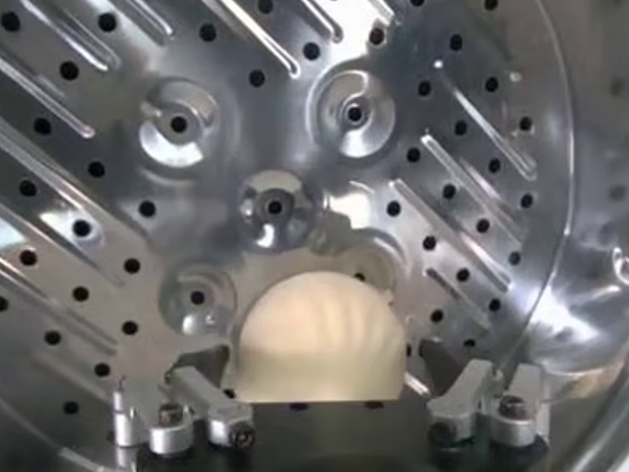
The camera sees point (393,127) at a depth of 227 millimetres.
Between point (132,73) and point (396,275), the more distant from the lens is point (396,275).
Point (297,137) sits 219 millimetres from the camera.
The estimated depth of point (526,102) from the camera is 238 millimetres.
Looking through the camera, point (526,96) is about 237 millimetres away.
